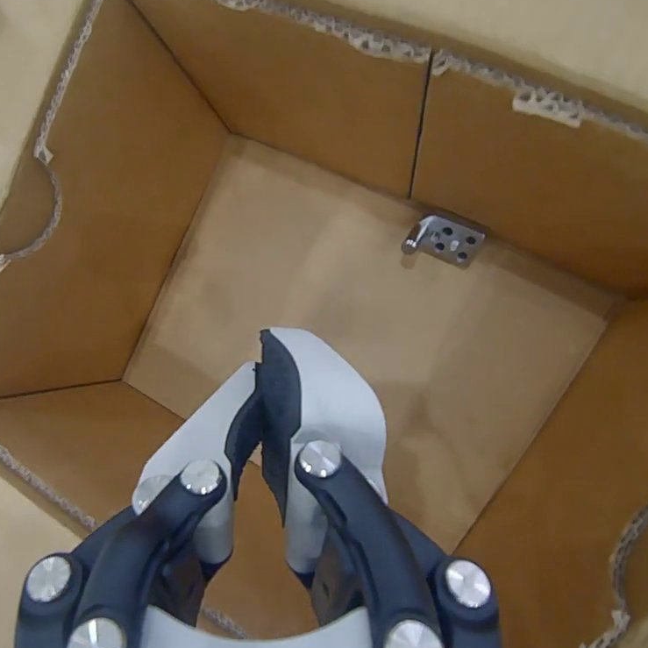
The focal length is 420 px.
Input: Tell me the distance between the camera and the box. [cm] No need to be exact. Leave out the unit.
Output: 25
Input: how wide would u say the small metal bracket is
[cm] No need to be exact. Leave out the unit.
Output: 3
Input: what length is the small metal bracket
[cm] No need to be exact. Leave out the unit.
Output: 5
